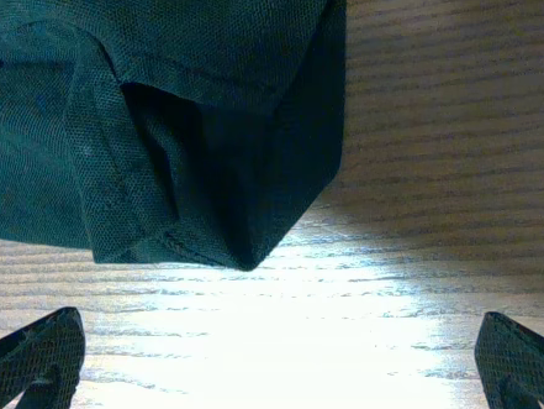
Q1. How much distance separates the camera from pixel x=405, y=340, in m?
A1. 0.128 meters.

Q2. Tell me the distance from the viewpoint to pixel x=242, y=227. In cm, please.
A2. 12.0 centimeters.

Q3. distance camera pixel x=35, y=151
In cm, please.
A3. 13.3 centimeters.

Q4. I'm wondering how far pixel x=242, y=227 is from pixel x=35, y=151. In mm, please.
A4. 75 millimeters.

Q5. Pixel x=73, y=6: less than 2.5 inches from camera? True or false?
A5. False.

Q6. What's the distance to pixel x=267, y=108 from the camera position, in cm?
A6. 11.5 centimeters.

